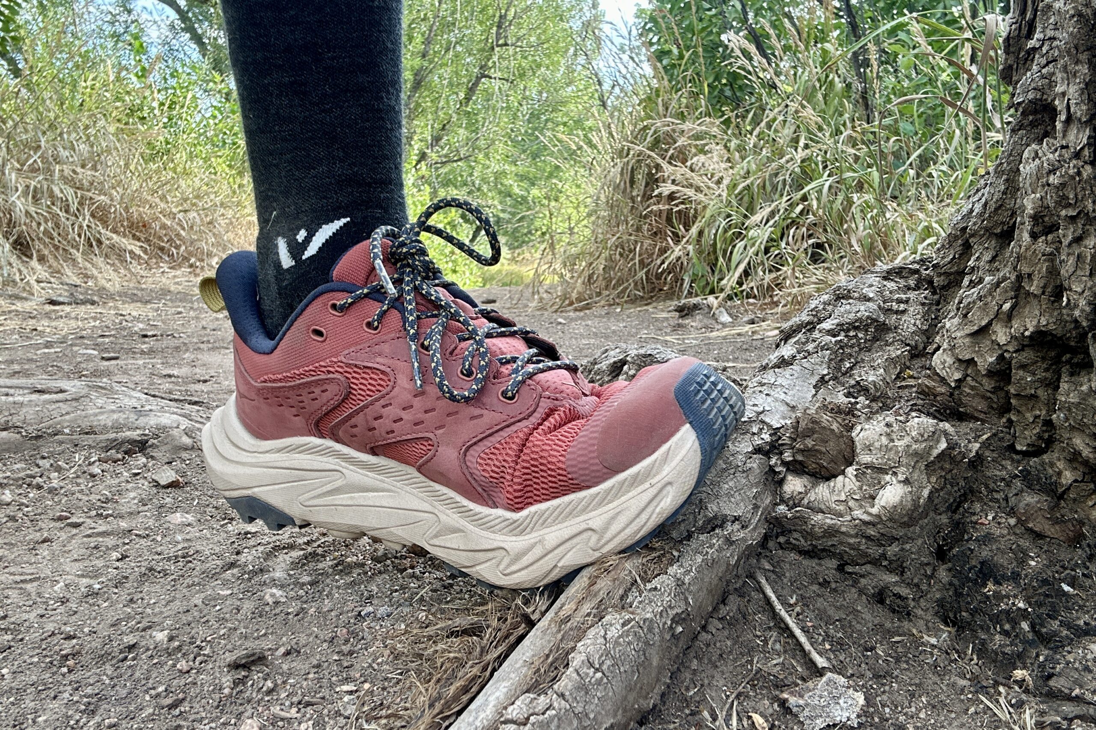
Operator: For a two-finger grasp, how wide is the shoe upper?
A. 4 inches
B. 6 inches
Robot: A.
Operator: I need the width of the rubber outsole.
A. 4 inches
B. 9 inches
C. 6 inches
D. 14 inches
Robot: A.
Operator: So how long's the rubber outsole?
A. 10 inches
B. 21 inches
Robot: A.
